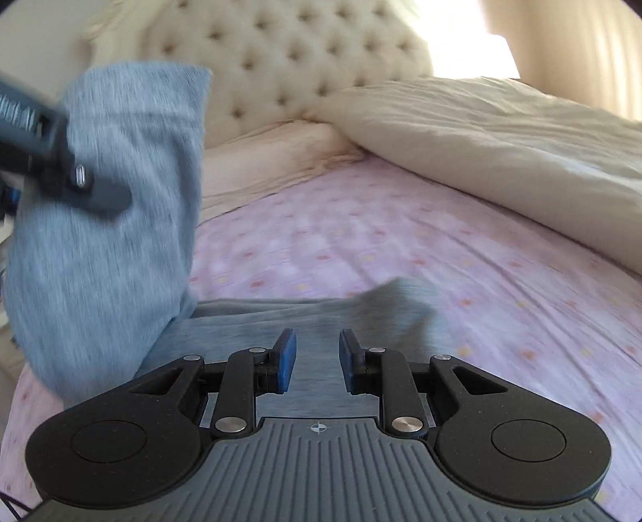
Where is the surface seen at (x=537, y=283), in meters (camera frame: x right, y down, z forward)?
(0.214, 0.012, 0.240)

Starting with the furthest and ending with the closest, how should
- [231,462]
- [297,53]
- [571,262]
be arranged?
[297,53], [571,262], [231,462]

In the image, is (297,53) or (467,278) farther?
(297,53)

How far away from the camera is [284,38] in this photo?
0.769 meters

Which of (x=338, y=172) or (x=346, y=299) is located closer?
(x=346, y=299)

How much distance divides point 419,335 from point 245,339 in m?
0.140

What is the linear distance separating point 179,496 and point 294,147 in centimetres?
70.1

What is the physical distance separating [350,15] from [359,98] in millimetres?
485

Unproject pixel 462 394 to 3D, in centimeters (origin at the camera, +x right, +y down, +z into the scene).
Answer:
(3.5, 3.1, 6.5)

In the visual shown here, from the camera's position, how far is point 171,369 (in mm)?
78

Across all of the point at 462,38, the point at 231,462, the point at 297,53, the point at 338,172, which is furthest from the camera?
the point at 462,38

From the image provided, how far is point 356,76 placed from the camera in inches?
35.83

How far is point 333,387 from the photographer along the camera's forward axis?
7.88 inches

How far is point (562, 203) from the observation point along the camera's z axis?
0.273m

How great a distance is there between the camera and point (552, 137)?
41.9 centimetres

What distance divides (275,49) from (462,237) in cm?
88.7

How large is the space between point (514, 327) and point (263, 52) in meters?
1.011

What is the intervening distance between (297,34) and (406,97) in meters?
0.476

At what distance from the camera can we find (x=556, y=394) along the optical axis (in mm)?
148

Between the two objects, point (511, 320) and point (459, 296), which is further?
point (459, 296)

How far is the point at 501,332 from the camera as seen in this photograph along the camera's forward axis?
0.210 m

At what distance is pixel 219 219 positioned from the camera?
1.879 feet

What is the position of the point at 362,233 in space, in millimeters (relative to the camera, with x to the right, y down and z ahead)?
(55, -51, 390)
